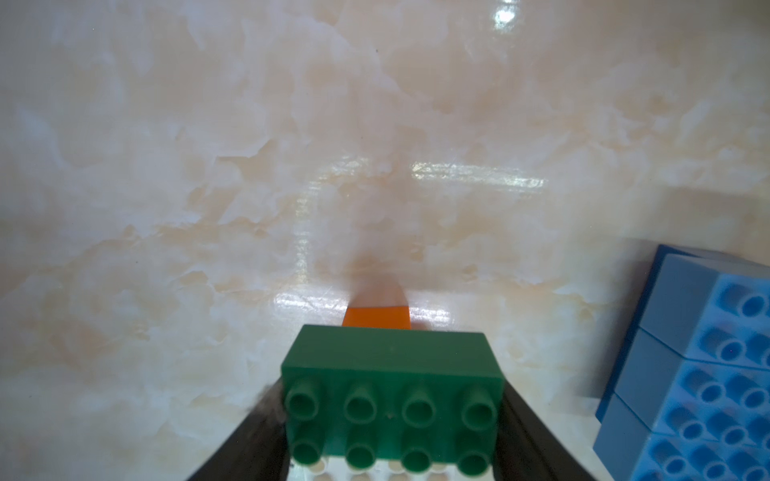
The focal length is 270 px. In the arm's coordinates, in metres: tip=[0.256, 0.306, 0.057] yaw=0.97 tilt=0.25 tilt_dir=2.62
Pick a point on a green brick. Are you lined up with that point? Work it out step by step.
Green brick: at (391, 393)
Spot straight below the gripper: (386, 388)
Offset right in the image ≈ 0.001 m
Offset up in the image ≈ 0.018 m
Image right, in the arm's axes = (cos(yaw), sin(yaw)) = (cos(0.97), sin(0.97)) = (0.565, 0.825)
Image up, in the arm's axes = (-sin(yaw), cos(yaw)) = (-0.825, 0.565)
Move = offset right × image right + offset up × image up = 0.001 × (0.565, 0.825) + 0.018 × (-0.825, 0.565) = (-0.014, 0.011) m
Goal = tip + move = (0.256, 0.306) + (-0.014, 0.011) = (0.242, 0.317) m
Distance to move = √((-0.014)² + 0.011²) = 0.018 m
Lined up (within 0.02 m)? 0.018 < 0.02, so yes
